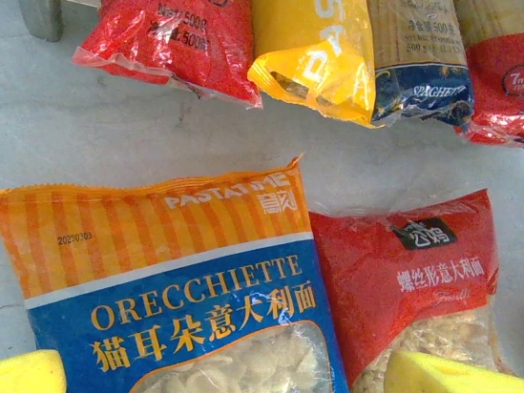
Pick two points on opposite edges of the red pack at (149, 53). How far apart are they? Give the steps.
True size ≈ 8.2 cm
Opposite edges: (74, 53), (252, 53)
Size in the image = 252 - 74 = 178 px
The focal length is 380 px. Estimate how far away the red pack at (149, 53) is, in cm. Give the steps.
Depth = focal length × true size / size in the image = 380 × 8.2 / 178 = 17.5 cm
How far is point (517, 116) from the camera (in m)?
0.242
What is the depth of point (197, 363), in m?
0.181
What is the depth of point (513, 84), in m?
0.246
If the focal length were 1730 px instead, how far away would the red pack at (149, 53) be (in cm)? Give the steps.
Depth = focal length × true size / size in the image = 1730 × 8.2 / 178 = 79.7 cm
